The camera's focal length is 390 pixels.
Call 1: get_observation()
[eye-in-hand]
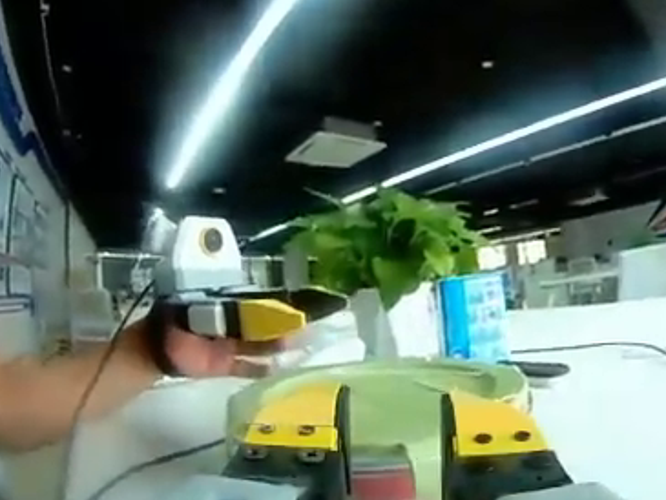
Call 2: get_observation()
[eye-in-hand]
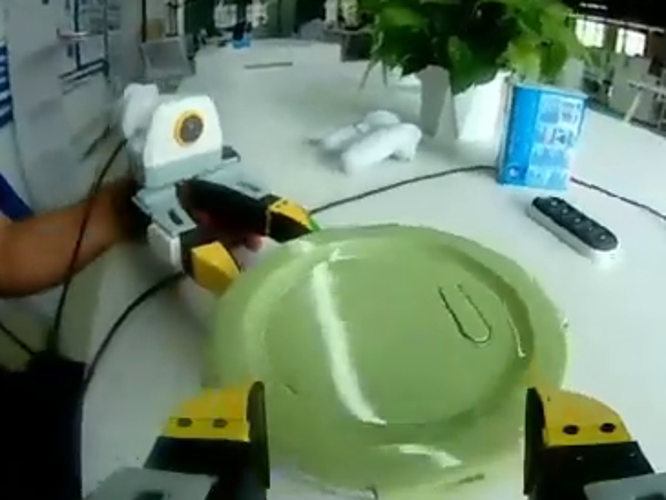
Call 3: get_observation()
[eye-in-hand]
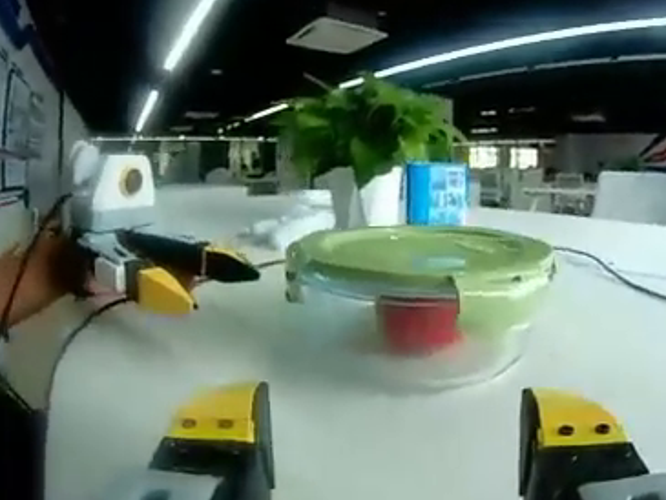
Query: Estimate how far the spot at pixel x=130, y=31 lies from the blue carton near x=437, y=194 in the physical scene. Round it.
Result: My estimate is 4.7 m.
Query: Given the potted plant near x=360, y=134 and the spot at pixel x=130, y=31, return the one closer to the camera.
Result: That's the potted plant near x=360, y=134.
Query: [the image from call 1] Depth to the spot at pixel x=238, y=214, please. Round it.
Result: It's roughly 6.1 m from the lens.
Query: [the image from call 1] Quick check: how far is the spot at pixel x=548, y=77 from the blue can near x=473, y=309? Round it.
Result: Straight line: 3.4 m.
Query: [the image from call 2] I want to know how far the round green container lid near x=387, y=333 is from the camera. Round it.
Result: It's about 0.2 m away.
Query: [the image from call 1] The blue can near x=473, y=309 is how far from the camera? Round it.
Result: The camera is 0.5 m from the blue can near x=473, y=309.
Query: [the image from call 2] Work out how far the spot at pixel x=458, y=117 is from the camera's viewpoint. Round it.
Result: That's 0.6 m.
